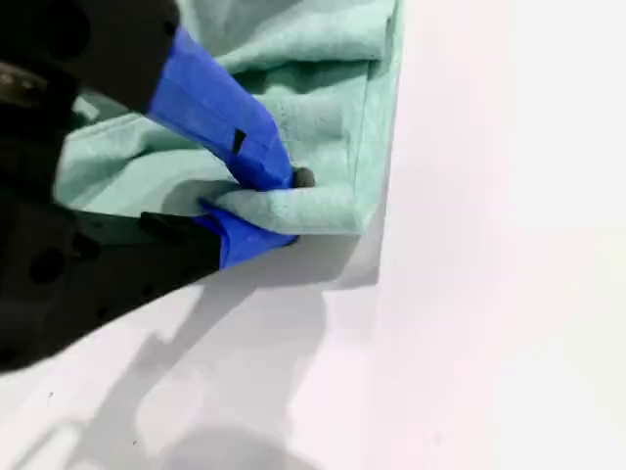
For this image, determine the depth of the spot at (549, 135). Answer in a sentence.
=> It's 6 inches away.
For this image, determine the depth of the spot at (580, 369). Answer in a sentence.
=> It's 4 inches away.
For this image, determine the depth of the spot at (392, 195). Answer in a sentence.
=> It's 6 inches away.
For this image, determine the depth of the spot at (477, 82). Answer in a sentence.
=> It's 7 inches away.
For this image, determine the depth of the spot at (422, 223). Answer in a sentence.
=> It's 6 inches away.
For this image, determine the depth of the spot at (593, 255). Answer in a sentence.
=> It's 5 inches away.
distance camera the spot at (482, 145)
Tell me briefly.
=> Close to 6 inches.
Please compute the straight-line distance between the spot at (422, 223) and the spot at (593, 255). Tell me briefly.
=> Somewhere around 2 inches.
